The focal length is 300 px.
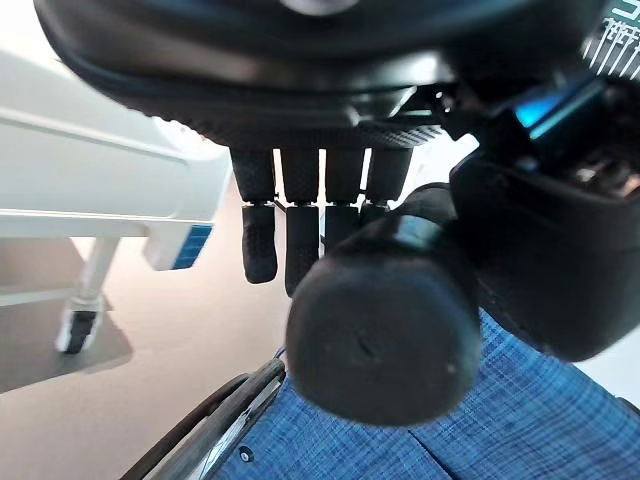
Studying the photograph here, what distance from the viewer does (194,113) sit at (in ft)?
0.201

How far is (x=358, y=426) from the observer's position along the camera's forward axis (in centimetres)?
22.6

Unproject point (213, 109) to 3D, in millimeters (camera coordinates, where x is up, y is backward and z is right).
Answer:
(29, -60, -24)

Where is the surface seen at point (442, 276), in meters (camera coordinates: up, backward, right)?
(-0.003, -0.043, 0.016)

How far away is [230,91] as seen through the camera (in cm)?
5.6

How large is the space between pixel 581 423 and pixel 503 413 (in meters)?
0.039

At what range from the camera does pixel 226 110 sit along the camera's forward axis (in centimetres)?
6.1

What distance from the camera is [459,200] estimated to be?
66mm

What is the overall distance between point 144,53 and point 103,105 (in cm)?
14.3

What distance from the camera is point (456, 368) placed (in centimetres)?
3.9

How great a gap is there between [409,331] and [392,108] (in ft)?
0.147

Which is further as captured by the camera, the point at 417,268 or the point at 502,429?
the point at 502,429

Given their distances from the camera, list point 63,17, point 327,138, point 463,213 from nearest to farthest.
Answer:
point 63,17 < point 463,213 < point 327,138

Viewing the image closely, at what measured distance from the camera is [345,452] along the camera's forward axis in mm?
234

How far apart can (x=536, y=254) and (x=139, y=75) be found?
0.077 meters

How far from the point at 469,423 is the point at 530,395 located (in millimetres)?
43

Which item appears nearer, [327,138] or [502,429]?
[327,138]

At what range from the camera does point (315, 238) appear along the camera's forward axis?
0.140 meters

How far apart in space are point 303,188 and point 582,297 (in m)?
0.103

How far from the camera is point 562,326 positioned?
6.2cm

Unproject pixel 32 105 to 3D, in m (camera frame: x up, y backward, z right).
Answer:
(0.068, -0.136, -0.138)

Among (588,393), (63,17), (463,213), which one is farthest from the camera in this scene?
(588,393)
